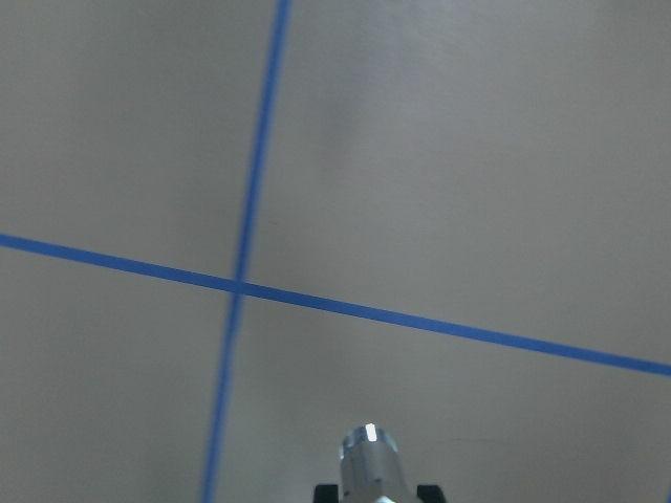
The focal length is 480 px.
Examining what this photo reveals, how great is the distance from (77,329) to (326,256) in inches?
7.67

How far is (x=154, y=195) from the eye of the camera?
13.86 inches

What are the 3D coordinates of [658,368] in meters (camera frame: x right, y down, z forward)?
(0.249, 0.091, 0.370)

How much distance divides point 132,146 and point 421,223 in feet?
0.711

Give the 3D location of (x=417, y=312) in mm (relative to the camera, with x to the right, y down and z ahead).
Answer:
(62, 48, 365)

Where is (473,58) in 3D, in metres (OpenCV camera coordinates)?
(0.097, -0.135, 0.341)

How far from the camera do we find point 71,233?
0.356 metres

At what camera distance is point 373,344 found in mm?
369

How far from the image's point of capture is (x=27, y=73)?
1.113 feet

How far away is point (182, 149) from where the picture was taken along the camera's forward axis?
348 mm

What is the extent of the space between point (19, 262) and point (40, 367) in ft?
0.265

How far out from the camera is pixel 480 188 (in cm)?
35.3

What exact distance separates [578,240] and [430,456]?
0.201 metres

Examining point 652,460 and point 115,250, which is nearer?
point 115,250

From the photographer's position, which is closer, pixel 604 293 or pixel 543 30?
pixel 543 30

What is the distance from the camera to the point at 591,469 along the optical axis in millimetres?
382

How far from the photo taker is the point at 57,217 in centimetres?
35.4

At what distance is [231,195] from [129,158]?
77 millimetres

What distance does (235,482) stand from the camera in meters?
0.382

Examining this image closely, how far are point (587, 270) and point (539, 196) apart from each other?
0.068 meters
